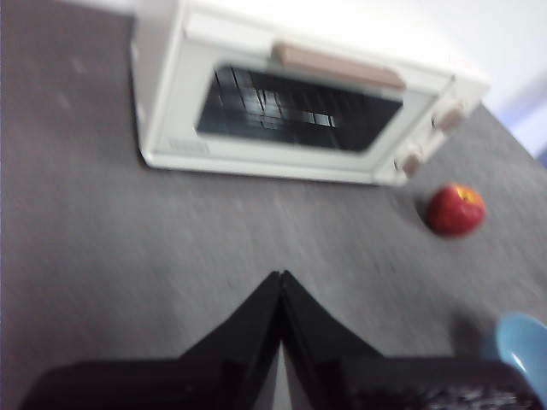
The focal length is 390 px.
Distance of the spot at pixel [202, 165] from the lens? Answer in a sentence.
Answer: From the viewpoint of this photo, the spot at pixel [202, 165] is 428 mm away.
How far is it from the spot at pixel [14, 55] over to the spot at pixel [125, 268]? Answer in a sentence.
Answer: Between the spot at pixel [14, 55] and the spot at pixel [125, 268], the distance is 318 mm.
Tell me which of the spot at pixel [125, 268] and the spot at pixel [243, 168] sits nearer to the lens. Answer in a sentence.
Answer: Between the spot at pixel [125, 268] and the spot at pixel [243, 168], the one closer to the camera is the spot at pixel [125, 268].
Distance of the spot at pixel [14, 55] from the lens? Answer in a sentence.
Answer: The camera sees the spot at pixel [14, 55] at a depth of 465 mm.
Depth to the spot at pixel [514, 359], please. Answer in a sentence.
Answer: The spot at pixel [514, 359] sits 459 mm from the camera.
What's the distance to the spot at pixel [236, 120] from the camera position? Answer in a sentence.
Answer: The depth of the spot at pixel [236, 120] is 394 mm.
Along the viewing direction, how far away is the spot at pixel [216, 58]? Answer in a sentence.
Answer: Looking through the camera, the spot at pixel [216, 58] is about 330 mm away.
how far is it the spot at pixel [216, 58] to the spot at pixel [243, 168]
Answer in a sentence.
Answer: Going straight from the spot at pixel [216, 58] to the spot at pixel [243, 168] covers 146 mm.
